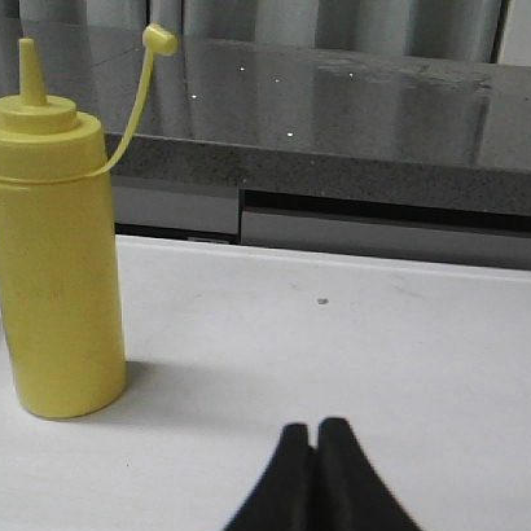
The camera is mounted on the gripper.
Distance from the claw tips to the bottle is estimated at 9.5 in.
